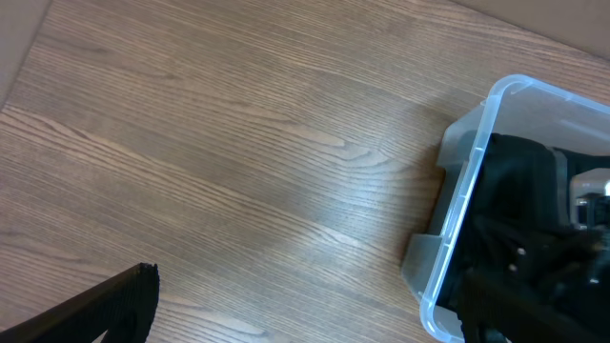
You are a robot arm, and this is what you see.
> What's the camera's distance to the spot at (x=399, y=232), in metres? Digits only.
0.433
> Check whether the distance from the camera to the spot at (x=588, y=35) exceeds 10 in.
Yes
